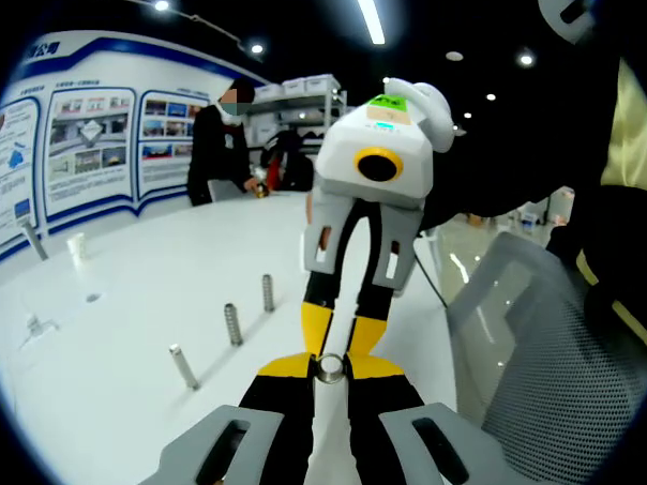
Prompt: Guess how far the person located at 216,145 is from the lens.
A) 0.6 m
B) 1.2 m
C) 5.1 m
D) 2.5 m
Response: B

Prompt: How far is it from the person located at 216,145 over to the surface at 169,382?
A) 5.7 m
B) 2.2 m
C) 1.4 m
D) 3.5 m
Response: C

Prompt: Along the viewing direction, how far away is the surface at 145,185?
A) 1.6 m
B) 0.9 m
C) 3.2 m
Response: A

Prompt: What's the distance to the surface at 185,175 from the camera position?
A) 1.3 m
B) 0.5 m
C) 2.1 m
D) 0.9 m
Response: C

Prompt: Is the camera closer to the surface at 150,160 than to the bare pin located at 184,365?
A) Yes
B) No
Response: B

Prompt: Judging from the image, how far is the bare pin located at 184,365 from the surface at 185,175?
A) 4.1 m
B) 10.7 m
C) 6.7 m
D) 2.6 m
Response: D

